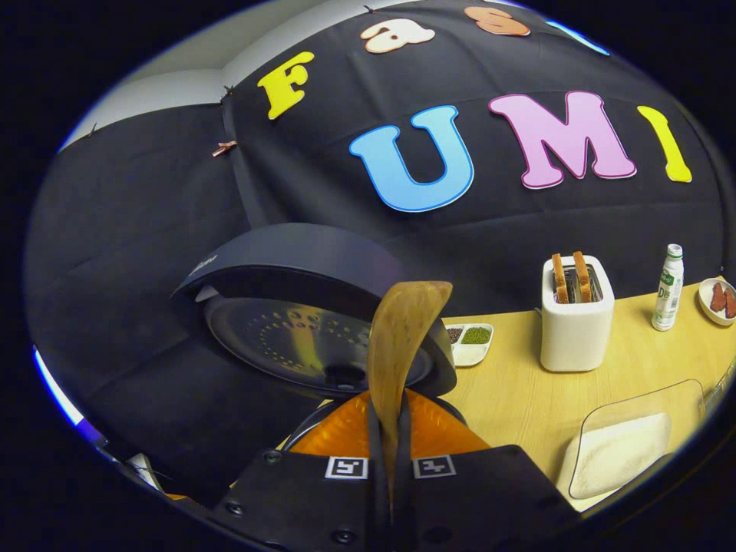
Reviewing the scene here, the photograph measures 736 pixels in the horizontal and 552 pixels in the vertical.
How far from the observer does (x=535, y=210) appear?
493mm

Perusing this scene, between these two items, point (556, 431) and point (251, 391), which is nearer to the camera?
point (556, 431)

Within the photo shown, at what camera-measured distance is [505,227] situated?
550mm

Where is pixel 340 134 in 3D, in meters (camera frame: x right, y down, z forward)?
(-0.090, -0.473, 0.611)

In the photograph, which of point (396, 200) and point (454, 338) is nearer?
point (454, 338)

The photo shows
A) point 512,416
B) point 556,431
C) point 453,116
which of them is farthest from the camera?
point 453,116

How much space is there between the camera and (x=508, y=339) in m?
0.486

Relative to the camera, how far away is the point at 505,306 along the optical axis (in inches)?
24.76

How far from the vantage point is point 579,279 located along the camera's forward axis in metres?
0.276

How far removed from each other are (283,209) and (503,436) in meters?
0.911

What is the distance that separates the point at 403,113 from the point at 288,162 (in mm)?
419

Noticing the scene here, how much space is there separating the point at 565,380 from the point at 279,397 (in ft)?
3.856

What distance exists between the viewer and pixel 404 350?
0.101 meters

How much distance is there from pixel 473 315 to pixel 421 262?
0.799 feet

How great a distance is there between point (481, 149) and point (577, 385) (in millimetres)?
632

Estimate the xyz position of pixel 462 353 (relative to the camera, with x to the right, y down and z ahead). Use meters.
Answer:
(0.205, 0.194, 0.487)

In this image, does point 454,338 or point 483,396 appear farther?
point 454,338

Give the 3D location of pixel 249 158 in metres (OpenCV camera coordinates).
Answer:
(-0.478, -0.524, 0.782)

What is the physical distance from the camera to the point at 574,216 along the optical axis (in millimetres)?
439

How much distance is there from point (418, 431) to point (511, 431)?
0.328m

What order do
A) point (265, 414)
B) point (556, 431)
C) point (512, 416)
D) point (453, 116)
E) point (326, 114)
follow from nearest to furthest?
point (556, 431) < point (512, 416) < point (453, 116) < point (326, 114) < point (265, 414)

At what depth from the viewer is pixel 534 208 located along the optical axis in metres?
0.492

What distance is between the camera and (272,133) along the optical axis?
27.79 inches
